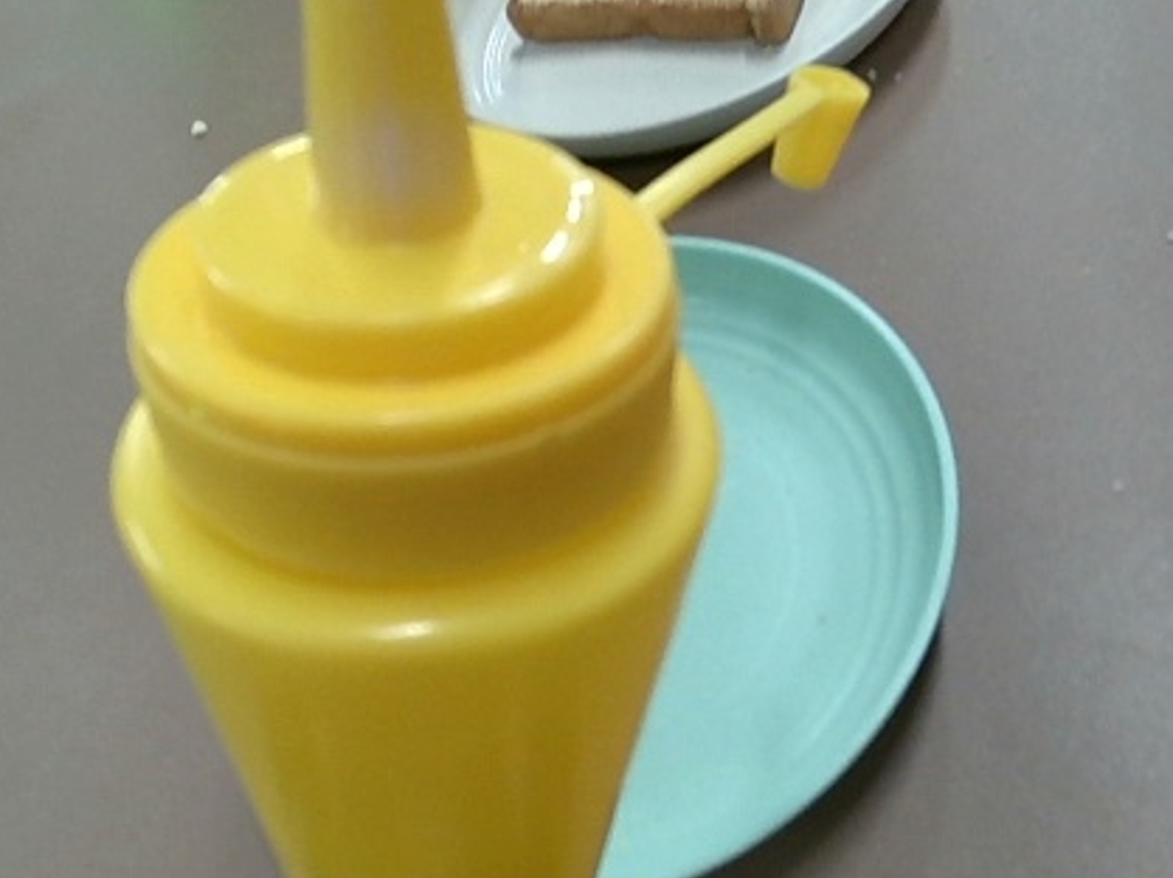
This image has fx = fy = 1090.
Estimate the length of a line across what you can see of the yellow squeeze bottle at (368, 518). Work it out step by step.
Actual size: about 3.4 cm
Opposite edges: (119, 450), (675, 603)
Size in pixels = sqrt((675 - 119)^2 + (603 - 450)^2) = 577 px
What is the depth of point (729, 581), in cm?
28.1
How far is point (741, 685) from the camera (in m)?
0.266
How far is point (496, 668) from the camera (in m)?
0.061
